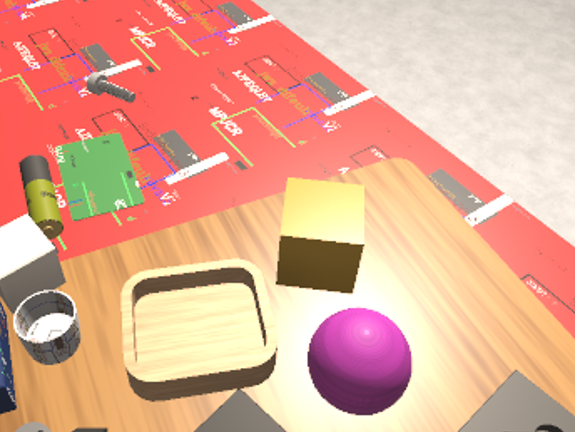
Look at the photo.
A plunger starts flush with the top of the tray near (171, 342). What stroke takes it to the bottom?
around 1.7 centimeters

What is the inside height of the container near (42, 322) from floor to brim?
around 2.1 centimeters

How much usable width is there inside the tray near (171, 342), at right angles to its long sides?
around 6.4 centimeters

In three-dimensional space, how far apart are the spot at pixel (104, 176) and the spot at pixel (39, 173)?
around 5.0 centimeters

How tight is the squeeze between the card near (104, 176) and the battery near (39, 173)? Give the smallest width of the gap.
around 0.9 centimeters

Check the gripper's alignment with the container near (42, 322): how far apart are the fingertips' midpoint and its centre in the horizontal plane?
around 19.1 centimeters

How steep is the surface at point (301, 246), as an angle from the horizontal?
around 89 deg

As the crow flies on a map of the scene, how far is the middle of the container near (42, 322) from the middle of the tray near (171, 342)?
around 8.8 centimeters

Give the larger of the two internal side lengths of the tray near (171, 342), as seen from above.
around 7.5 centimeters

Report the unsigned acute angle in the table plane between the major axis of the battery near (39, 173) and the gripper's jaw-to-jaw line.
around 68 deg

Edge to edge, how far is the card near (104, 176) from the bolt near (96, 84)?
around 3.3 centimeters

